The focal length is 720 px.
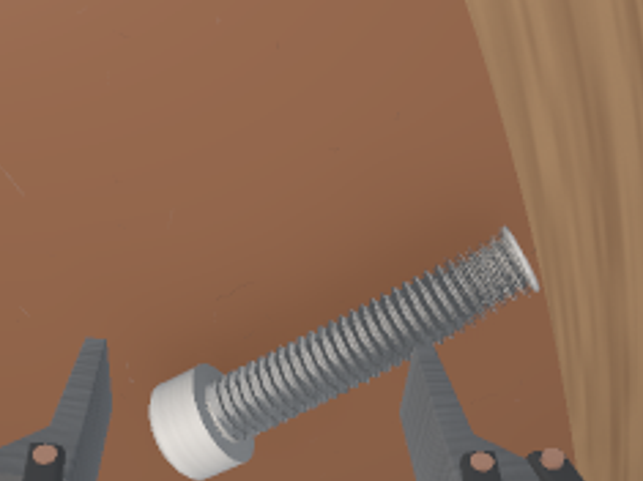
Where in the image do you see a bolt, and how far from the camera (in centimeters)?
(326, 362), 18.4 centimeters

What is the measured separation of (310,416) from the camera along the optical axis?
22.3cm

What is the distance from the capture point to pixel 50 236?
182 mm

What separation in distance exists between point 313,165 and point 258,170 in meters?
0.014

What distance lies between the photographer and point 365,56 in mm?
166

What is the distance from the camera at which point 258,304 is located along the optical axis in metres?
0.199

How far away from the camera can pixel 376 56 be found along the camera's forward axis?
16.6 cm

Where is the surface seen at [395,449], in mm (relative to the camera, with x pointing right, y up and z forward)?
(26, -70, 234)

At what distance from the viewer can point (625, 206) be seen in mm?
195

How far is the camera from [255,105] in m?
0.169

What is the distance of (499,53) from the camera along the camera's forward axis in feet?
0.554

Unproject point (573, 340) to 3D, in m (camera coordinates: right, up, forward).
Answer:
(0.081, -0.032, 0.218)
